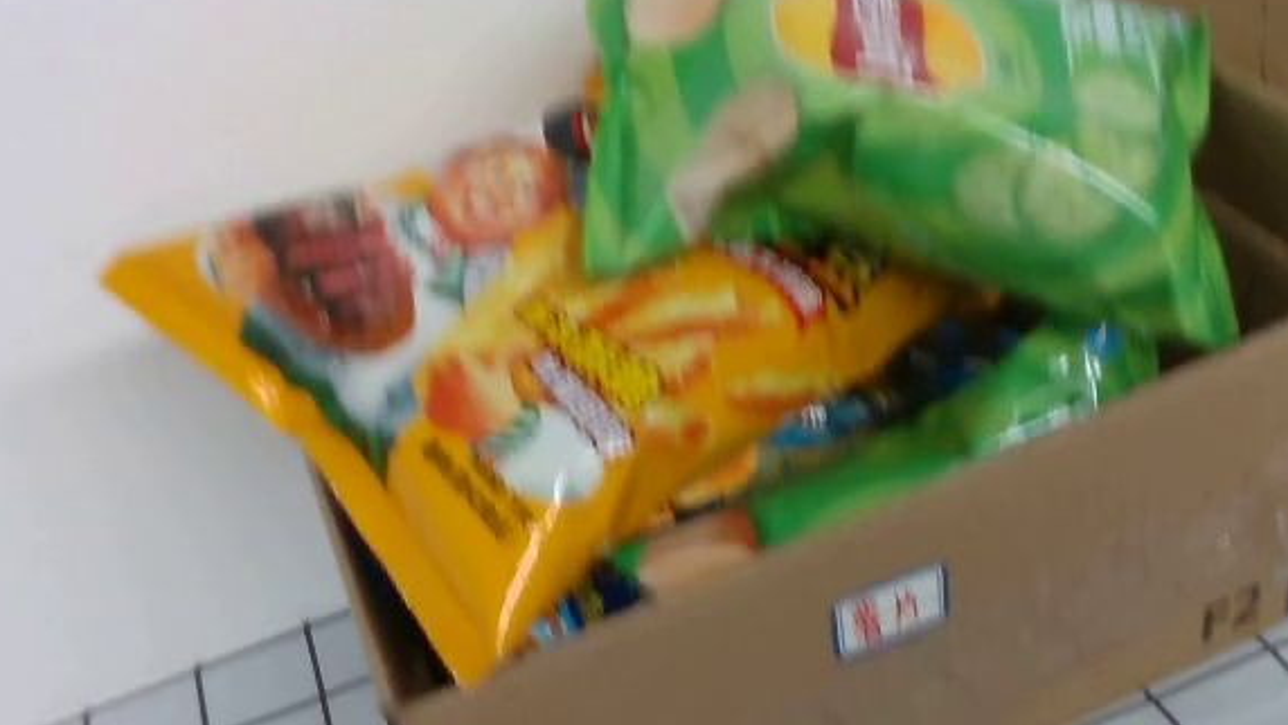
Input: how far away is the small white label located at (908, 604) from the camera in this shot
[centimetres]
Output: 40.5 cm
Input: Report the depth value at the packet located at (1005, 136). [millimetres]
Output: 381 mm
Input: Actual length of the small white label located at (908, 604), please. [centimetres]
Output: 3.8 cm
